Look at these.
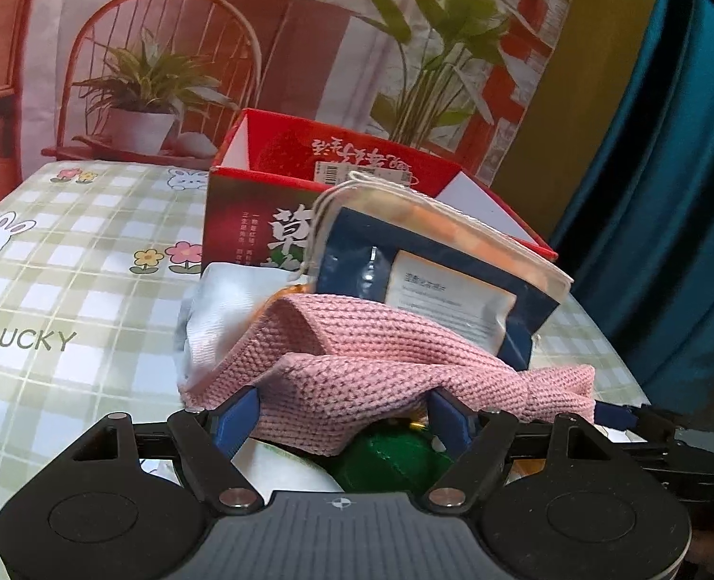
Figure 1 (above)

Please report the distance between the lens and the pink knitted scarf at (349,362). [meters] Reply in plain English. About 0.126 m.
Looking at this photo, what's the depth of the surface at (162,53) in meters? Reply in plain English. Depth: 0.451 m.
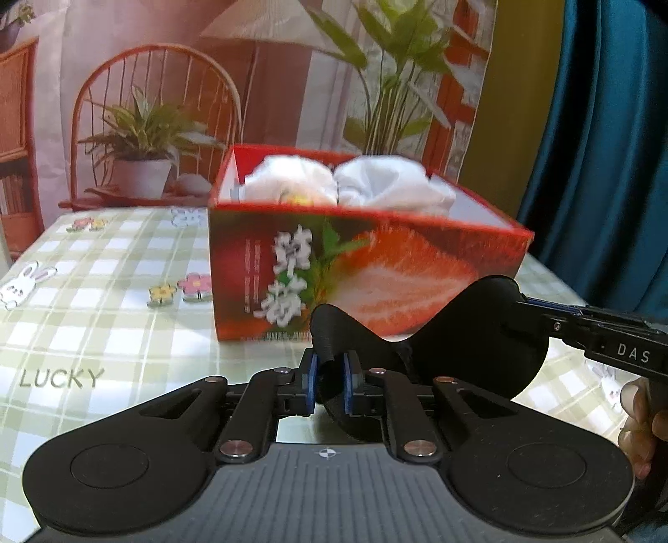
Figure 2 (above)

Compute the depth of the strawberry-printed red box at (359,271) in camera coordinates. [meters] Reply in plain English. 0.239 m or so.
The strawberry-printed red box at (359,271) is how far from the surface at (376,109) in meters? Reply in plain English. It's about 0.464 m.
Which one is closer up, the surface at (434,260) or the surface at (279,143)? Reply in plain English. Pretty sure it's the surface at (434,260).
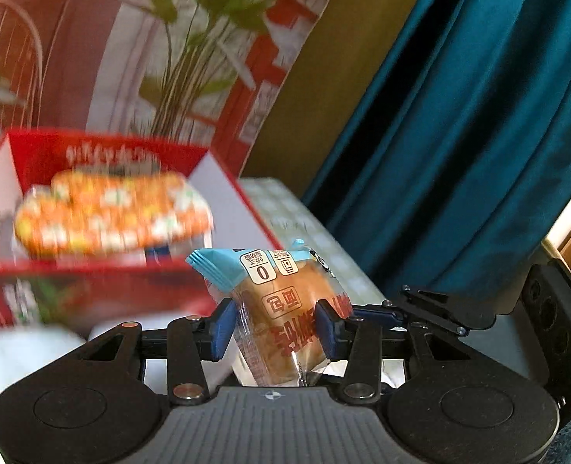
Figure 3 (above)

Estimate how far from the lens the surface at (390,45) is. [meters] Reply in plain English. Close to 0.626 m.
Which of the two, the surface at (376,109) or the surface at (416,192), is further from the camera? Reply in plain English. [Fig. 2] Farther: the surface at (376,109)
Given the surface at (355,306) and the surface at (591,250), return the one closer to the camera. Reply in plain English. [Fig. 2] It's the surface at (355,306).
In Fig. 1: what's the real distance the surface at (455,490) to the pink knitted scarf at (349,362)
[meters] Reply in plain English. roughly 0.071 m
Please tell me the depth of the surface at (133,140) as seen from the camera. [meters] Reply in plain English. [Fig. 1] The depth is 0.532 m.
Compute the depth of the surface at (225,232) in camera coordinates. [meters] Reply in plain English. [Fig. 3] Somewhere near 0.342 m.
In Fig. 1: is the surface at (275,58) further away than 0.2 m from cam yes
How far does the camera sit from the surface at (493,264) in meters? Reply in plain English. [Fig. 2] Around 0.267 m.
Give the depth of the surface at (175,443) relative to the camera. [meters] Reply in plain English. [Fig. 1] About 0.076 m.
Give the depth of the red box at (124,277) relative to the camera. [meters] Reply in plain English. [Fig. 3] Its depth is about 0.176 m.
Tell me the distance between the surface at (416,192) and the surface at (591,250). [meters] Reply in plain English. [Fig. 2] They're about 0.516 m apart.
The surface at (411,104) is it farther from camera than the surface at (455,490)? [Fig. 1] yes
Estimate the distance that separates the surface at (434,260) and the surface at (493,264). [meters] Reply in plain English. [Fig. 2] roughly 0.070 m
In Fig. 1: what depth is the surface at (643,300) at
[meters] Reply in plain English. 0.510 m or so.
